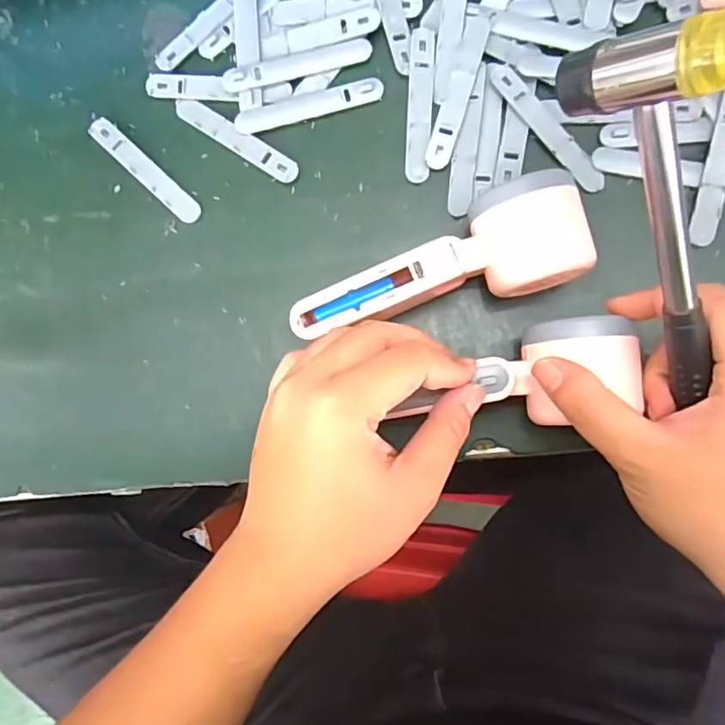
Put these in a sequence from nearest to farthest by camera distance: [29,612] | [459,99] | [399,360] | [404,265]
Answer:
[399,360]
[404,265]
[459,99]
[29,612]

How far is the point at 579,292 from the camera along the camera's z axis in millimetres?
334

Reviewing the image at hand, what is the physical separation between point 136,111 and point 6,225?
117mm

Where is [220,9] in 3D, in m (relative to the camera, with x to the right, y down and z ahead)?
(-0.092, -0.229, 0.366)

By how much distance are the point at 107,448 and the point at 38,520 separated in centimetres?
20.5

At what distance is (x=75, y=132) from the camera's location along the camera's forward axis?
37.5 centimetres

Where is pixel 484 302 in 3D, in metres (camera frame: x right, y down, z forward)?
(0.073, -0.036, 0.341)

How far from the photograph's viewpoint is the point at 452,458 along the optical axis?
0.886ft

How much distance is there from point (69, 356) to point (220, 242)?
0.12 meters

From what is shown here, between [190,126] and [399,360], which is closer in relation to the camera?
[399,360]

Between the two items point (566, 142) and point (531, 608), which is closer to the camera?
point (566, 142)

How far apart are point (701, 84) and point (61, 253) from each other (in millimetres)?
365

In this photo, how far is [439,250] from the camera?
0.30 meters

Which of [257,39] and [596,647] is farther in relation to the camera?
[596,647]

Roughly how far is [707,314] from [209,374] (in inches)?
10.77

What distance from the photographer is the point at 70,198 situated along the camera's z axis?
37.9 centimetres

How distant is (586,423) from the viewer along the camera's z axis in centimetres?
26.3

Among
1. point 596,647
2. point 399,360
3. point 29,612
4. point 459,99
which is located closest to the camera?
point 399,360

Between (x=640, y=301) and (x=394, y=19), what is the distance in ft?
0.75

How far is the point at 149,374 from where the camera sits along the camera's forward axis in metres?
0.36

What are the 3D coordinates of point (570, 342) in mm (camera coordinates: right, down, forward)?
(108, -10, 292)

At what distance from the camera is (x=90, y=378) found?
1.201 feet

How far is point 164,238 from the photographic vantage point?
1.205 feet
